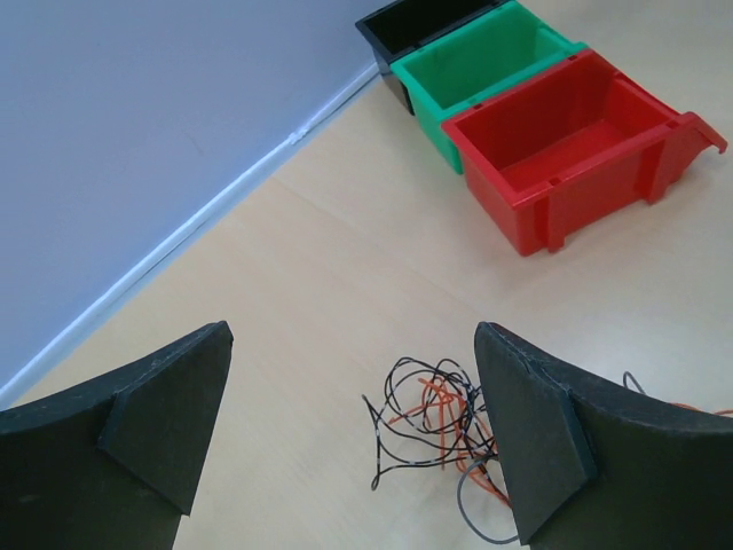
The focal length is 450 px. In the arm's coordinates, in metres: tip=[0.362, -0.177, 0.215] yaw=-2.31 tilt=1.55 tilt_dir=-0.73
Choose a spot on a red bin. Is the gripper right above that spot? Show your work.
Red bin: pixel (573, 150)
Spot straight below the gripper: (461, 477)
Gap right in the picture ≈ 0.143 m
Gap up in the picture ≈ 0.275 m
Picture right, in the arm's axes = (cos(yaw), sin(yaw)) = (cos(-2.31), sin(-2.31)) = (-0.674, -0.739)
Picture up, in the arm's axes = (-sin(yaw), cos(yaw)) = (0.739, -0.674)
Move = gap right · picture right + gap up · picture up = 0.143 · (-0.674, -0.739) + 0.275 · (0.739, -0.674) = (0.107, -0.291) m
Target = tip + move = (0.362, -0.177) + (0.107, -0.291) = (0.469, -0.468) m
Length of the move = √(0.107² + (-0.291)²) = 0.310 m
Lined up (within 0.02 m)? 0.310 ≥ 0.02, so no
